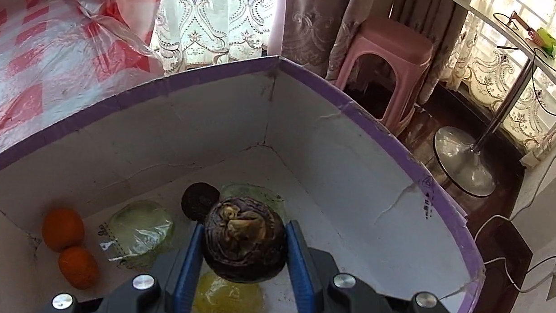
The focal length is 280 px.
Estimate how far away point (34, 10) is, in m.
0.369
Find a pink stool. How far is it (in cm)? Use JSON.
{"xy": [405, 48], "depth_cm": 77.8}
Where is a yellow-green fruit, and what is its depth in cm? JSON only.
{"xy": [227, 307], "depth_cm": 18.6}
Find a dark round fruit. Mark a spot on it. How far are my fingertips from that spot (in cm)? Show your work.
Where the fingertips would meet: at (247, 238), depth ≈ 12.9 cm
Dark round fruit: at (200, 197), depth ≈ 24.5 cm
Ahead = object depth − fingertip depth = 24.5 − 12.9 = 11.6 cm
Right of the fingertips ≈ -4.1 cm
Down from the fingertips ≈ -0.4 cm
Straight-line distance = √(ahead² + right² + down²) = √(11.6² + (-4.1)² + (-0.4)²) = 12.3 cm
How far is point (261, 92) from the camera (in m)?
0.253
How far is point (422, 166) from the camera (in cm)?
16.0
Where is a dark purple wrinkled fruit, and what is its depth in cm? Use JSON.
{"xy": [245, 236], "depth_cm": 10.8}
